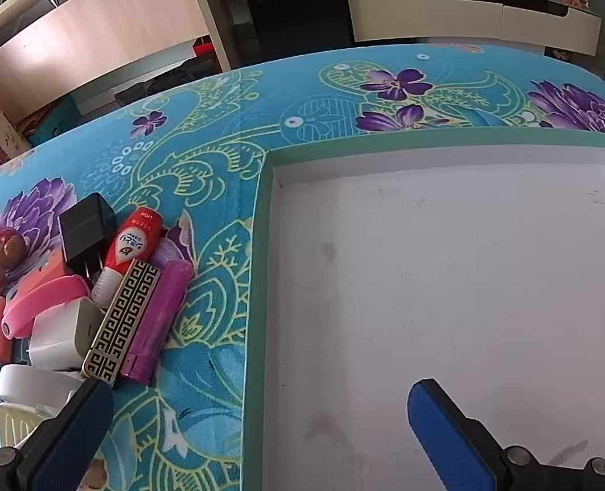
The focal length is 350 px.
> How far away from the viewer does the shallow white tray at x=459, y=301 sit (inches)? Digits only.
6.5
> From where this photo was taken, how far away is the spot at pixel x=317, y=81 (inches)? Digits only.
12.3
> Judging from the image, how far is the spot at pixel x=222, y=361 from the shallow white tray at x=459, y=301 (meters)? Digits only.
0.126
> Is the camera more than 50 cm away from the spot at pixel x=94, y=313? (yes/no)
no
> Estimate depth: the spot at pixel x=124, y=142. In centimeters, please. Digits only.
31.2
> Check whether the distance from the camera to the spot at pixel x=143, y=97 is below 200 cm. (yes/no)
yes
